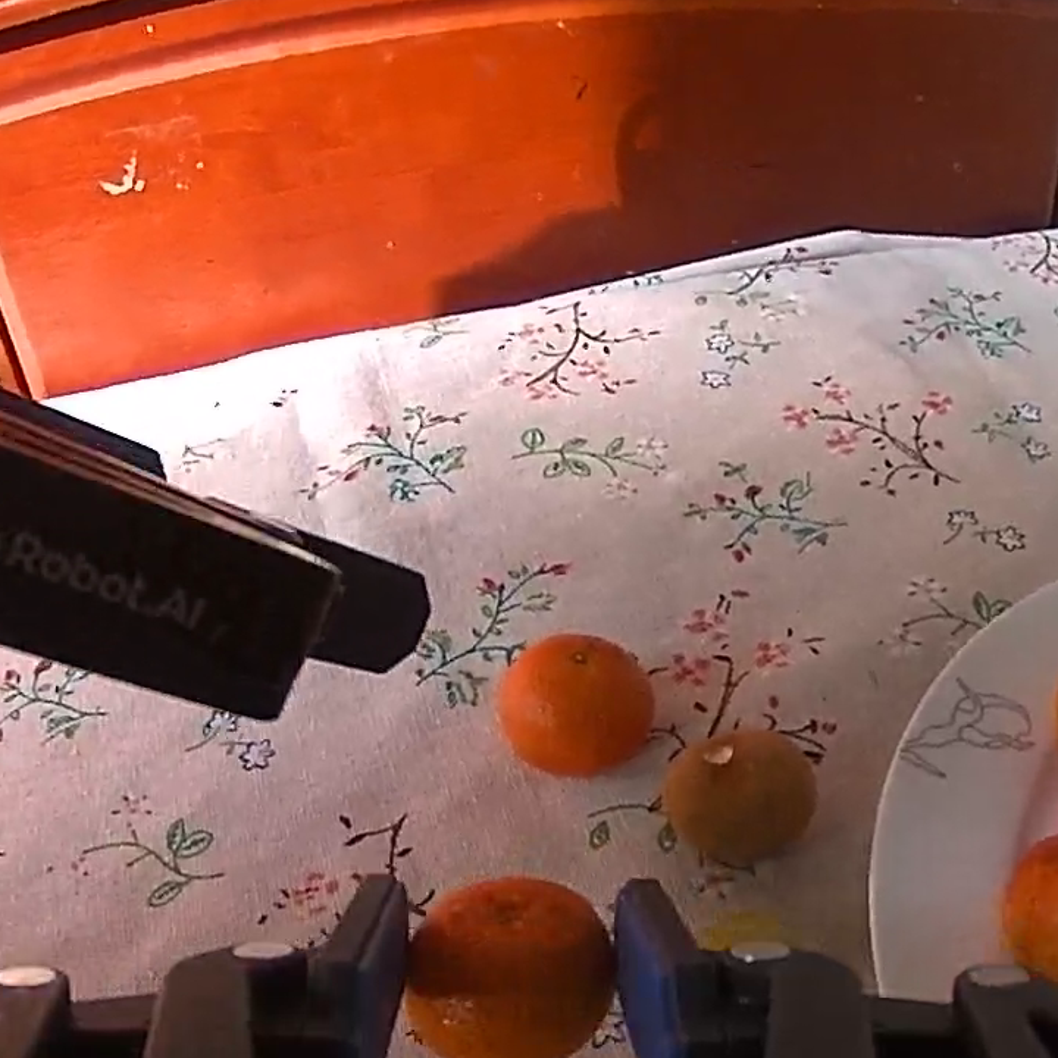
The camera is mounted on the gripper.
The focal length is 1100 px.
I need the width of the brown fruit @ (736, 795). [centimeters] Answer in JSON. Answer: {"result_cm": 3.0}
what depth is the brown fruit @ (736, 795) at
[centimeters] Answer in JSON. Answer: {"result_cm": 20.8}
